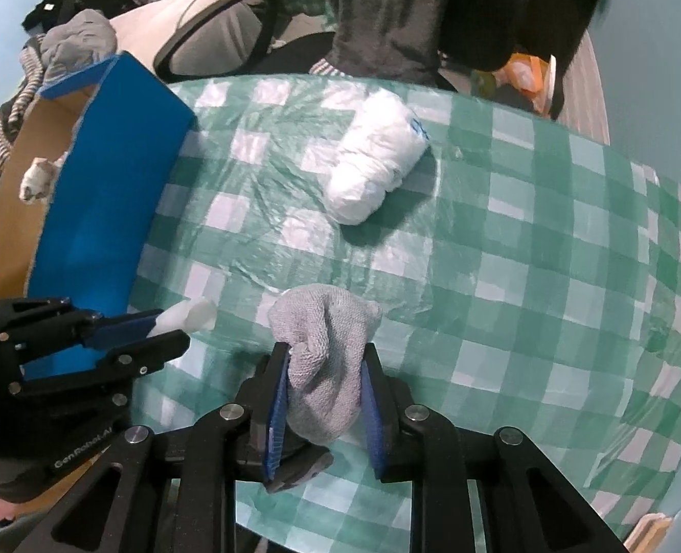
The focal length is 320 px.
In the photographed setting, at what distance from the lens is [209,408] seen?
0.712 feet

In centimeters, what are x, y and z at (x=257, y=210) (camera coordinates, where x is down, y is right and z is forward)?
(-5.0, -6.3, 23.2)

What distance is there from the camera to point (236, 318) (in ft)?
0.731

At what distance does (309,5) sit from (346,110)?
141.5 centimetres

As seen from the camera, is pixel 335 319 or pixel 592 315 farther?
pixel 592 315

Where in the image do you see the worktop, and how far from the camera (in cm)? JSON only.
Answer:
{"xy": [541, 271], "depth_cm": 18.5}

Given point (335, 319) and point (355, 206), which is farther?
point (355, 206)

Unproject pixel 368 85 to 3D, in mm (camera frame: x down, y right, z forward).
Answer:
(-159, 25, 229)

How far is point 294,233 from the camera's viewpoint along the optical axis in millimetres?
223

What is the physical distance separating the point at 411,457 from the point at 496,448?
0.023m

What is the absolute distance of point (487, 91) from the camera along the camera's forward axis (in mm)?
622

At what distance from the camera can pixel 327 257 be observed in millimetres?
216

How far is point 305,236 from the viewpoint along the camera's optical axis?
0.221m

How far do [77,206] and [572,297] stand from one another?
36.1 centimetres

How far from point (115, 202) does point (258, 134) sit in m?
0.135

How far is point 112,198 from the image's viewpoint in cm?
20.1

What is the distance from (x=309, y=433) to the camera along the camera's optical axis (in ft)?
0.389

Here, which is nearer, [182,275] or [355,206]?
[355,206]
